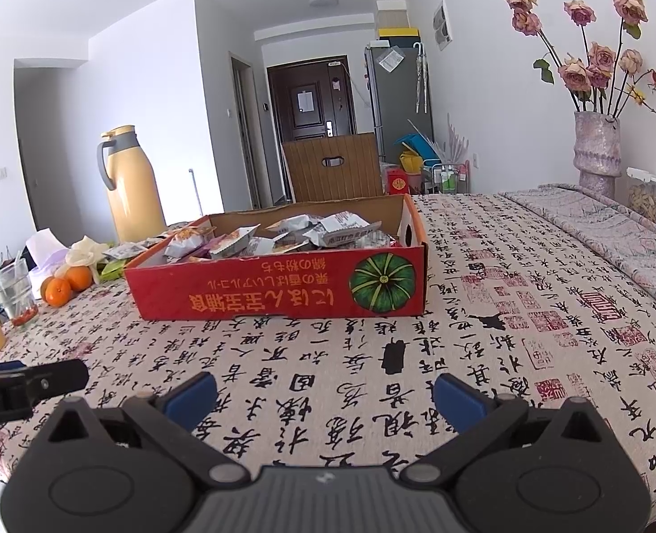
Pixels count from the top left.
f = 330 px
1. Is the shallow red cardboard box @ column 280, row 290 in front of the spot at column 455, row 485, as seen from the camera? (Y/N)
N.
